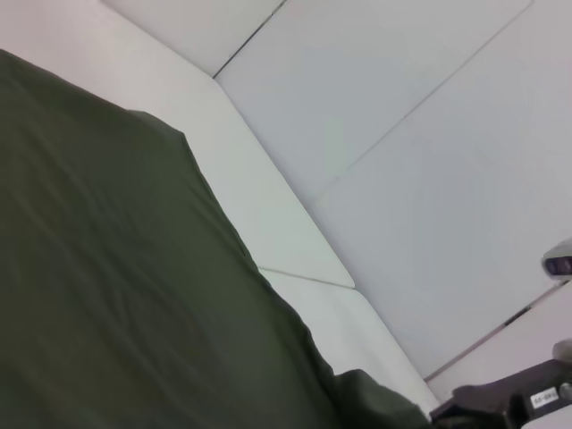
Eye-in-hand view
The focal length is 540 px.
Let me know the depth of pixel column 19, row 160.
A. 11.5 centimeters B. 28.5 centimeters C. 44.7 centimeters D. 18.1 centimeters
C.
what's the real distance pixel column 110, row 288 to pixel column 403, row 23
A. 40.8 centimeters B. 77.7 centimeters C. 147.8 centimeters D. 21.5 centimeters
B.
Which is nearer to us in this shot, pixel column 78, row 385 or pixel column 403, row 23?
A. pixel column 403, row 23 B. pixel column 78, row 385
B.
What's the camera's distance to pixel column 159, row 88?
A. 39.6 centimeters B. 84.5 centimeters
B.
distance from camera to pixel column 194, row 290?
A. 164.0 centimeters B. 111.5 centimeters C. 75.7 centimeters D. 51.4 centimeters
D.
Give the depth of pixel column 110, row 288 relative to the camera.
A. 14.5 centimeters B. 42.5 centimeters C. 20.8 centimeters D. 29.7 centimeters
B.
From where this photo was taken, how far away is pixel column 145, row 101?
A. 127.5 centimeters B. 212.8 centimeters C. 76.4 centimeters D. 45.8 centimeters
C.
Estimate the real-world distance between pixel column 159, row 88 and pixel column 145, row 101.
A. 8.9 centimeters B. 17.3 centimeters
A.
